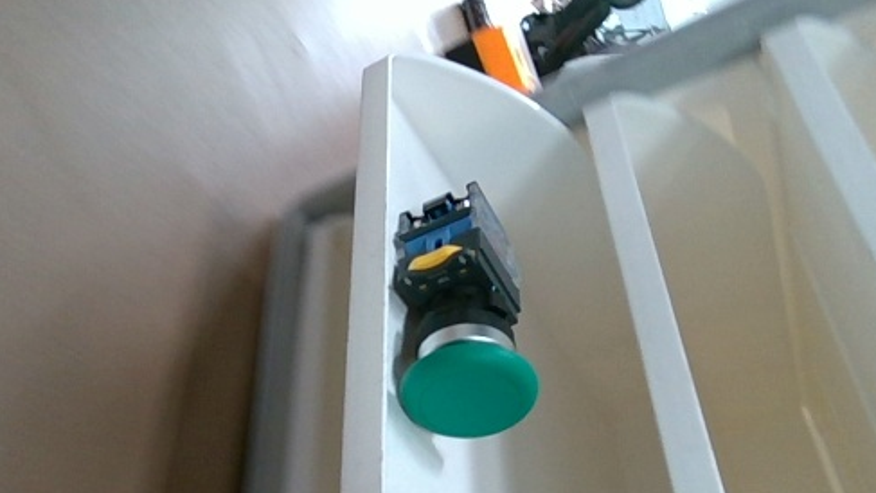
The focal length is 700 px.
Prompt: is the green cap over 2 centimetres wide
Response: Yes.

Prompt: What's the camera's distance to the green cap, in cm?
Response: Roughly 19.5 centimetres.

